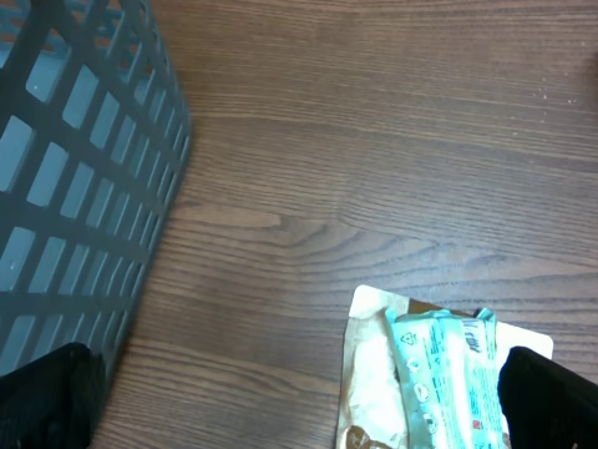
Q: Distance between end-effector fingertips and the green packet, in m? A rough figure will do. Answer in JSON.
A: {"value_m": 0.22}
